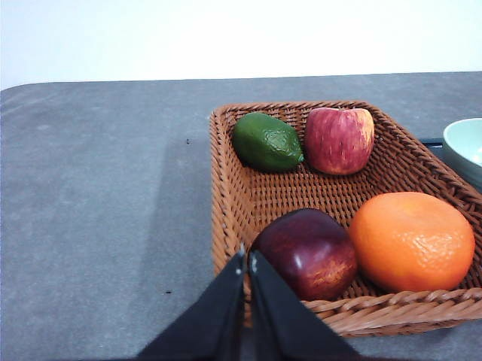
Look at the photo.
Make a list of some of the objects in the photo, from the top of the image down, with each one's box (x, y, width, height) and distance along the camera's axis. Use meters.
brown wicker basket: [210, 101, 272, 235]; 0.312 m
red apple: [304, 108, 70, 66]; 0.332 m
green avocado: [232, 112, 72, 60]; 0.347 m
light green bowl: [443, 118, 39, 75]; 0.372 m
orange fruit: [349, 192, 126, 100]; 0.207 m
red apple: [252, 208, 105, 93]; 0.197 m

